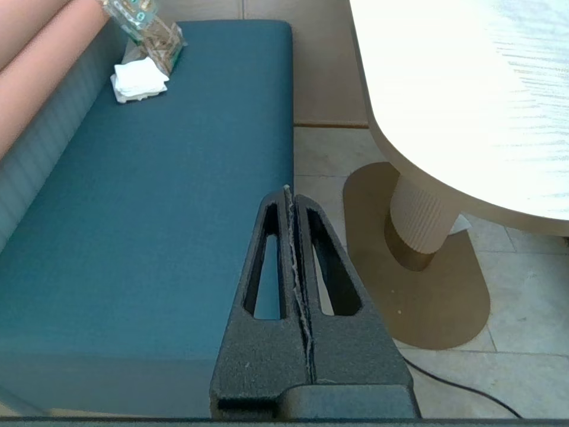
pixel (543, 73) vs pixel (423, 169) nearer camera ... pixel (423, 169)
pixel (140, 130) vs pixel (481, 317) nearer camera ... pixel (140, 130)
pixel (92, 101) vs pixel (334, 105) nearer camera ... pixel (92, 101)
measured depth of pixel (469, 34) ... 59.8 centimetres
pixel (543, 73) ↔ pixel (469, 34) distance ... 13.0 centimetres
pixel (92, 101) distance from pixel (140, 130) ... 19.5 centimetres
